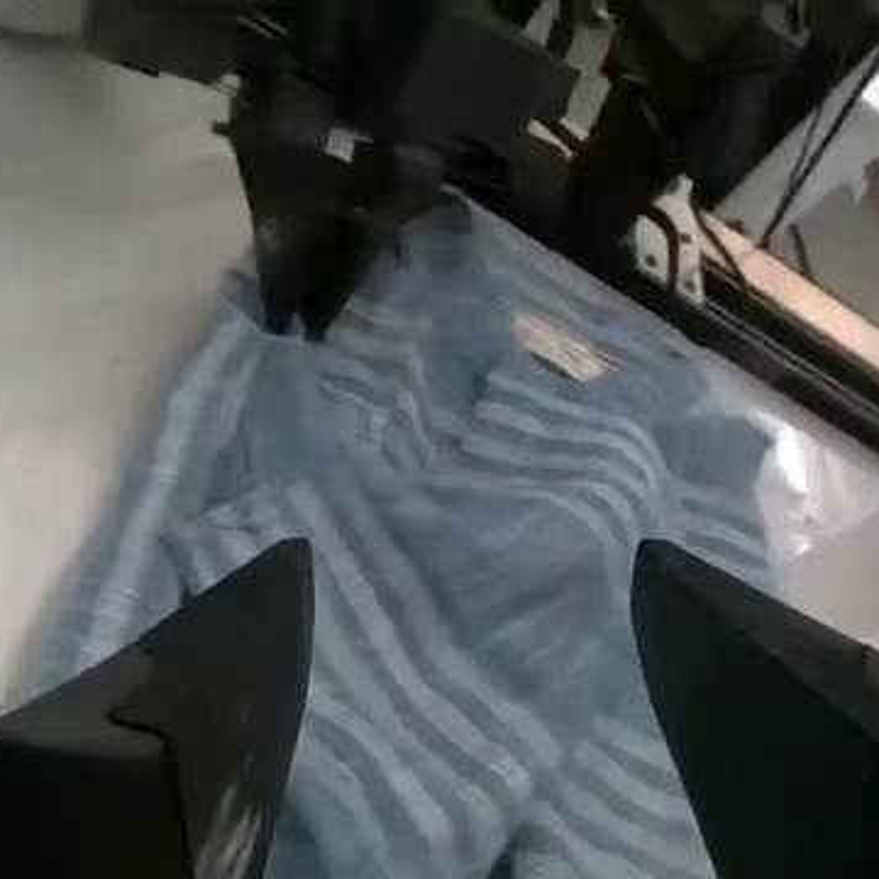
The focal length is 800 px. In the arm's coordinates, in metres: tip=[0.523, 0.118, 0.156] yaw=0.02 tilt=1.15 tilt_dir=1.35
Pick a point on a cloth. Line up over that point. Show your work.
Cloth: at (350, 367)
Spot straight below the gripper: (193, 834)
Offset right in the picture ≈ 0.026 m
Offset up in the picture ≈ 0.166 m
Picture right, in the arm's axes = (cos(yaw), sin(yaw)) = (cos(0.02), sin(0.02)) = (1.000, 0.020)
Picture up, in the arm's axes = (-sin(yaw), cos(yaw)) = (-0.020, 1.000)
Move = offset right × picture right + offset up × picture up = 0.026 × (1.000, 0.020) + 0.166 × (-0.020, 1.000) = (0.023, 0.167) m
Goal = tip + move = (0.523, 0.118) + (0.023, 0.167) = (0.546, 0.285) m
Length of the move = √(0.023² + 0.167²) = 0.169 m
Lined up already (within 0.02 m)? 0.169 ≥ 0.02, so no
